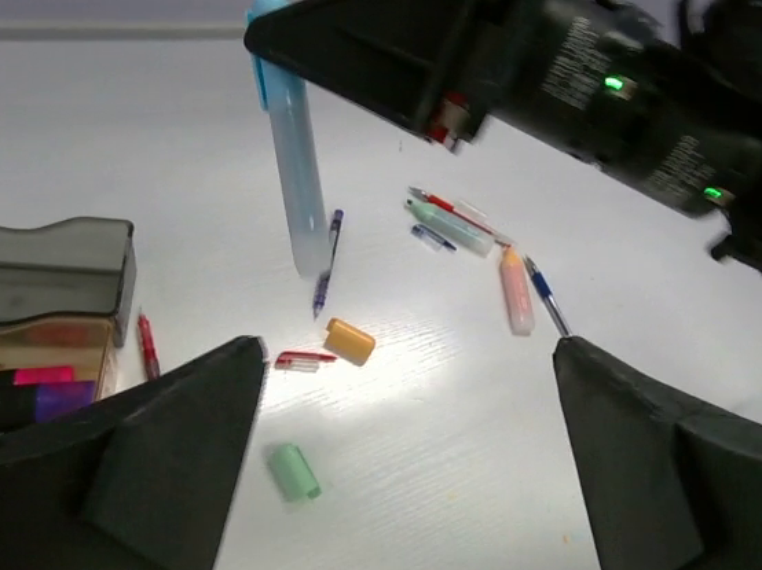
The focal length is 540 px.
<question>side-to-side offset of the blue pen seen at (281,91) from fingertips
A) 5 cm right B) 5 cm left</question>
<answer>B)</answer>
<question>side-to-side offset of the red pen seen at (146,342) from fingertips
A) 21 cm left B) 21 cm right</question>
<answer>A)</answer>
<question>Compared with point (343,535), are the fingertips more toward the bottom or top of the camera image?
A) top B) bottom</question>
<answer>A)</answer>
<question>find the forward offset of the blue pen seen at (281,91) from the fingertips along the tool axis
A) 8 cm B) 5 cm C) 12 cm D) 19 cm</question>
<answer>C)</answer>
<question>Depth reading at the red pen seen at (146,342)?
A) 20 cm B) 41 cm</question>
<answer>B)</answer>
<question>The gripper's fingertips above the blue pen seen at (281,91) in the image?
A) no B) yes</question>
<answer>A)</answer>
